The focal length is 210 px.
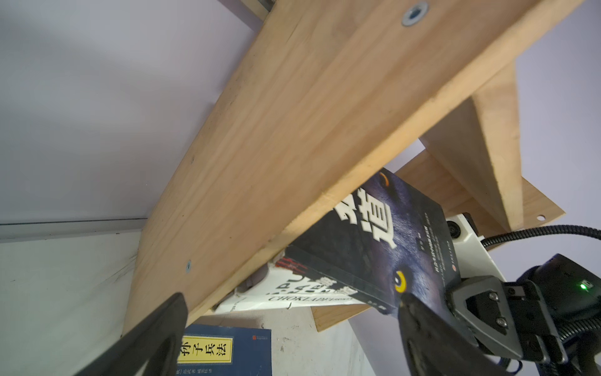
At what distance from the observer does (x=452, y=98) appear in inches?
2.89

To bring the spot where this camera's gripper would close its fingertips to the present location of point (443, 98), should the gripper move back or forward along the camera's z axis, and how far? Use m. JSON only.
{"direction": "back", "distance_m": 0.021}

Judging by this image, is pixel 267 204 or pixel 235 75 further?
pixel 235 75

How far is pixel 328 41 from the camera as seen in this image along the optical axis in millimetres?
126

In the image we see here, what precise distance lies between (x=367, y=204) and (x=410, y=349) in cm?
11.7

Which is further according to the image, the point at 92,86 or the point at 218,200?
the point at 92,86

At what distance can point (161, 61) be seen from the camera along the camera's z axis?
0.224m

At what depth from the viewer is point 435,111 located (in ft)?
0.250

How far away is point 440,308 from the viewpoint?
187 millimetres

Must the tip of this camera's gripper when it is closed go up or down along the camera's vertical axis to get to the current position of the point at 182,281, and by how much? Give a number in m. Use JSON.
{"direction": "down", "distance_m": 0.029}

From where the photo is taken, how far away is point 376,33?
10.0cm

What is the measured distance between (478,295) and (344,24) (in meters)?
0.267

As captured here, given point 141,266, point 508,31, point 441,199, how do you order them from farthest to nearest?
point 441,199, point 141,266, point 508,31

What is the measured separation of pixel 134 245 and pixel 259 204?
0.339 meters

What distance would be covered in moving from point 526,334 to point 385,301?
0.166 meters

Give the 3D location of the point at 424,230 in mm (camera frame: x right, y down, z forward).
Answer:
(143, 46, 232)

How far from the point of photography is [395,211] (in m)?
0.214

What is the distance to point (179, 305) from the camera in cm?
8.8

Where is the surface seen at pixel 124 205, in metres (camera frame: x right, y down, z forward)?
(-0.289, 0.031, 0.357)

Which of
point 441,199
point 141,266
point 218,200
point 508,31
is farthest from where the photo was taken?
point 441,199

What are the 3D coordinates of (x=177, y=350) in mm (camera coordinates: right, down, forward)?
(-48, 63, 86)

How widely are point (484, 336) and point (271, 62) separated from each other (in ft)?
0.963

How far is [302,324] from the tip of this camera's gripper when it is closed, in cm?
46.7

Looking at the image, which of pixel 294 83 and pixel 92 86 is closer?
pixel 294 83

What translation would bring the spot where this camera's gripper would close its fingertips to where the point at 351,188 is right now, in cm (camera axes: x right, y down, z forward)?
(2.6, -4.9, 0.2)

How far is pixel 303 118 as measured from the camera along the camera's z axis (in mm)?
124
